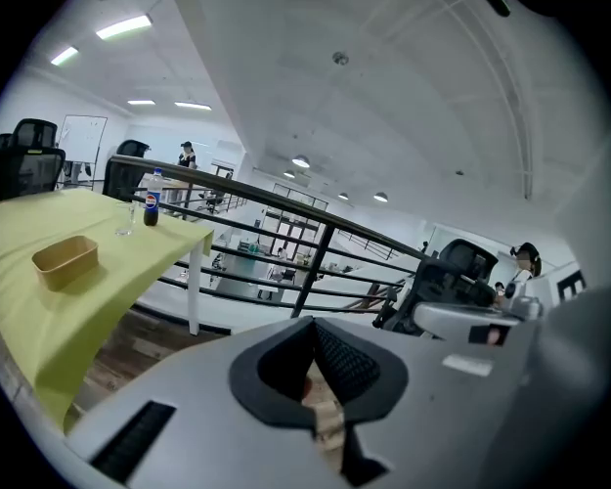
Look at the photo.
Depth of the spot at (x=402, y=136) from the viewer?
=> 267.2 cm.
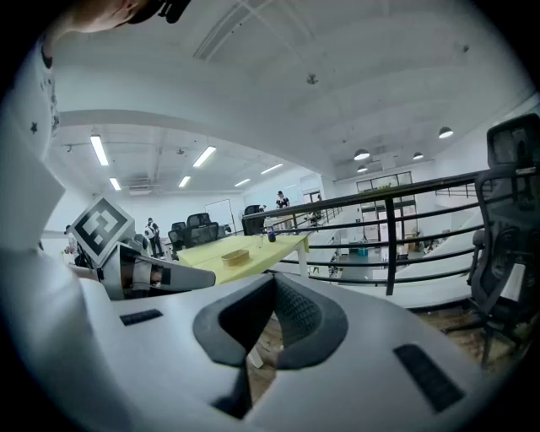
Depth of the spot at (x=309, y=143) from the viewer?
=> 341.1 cm.
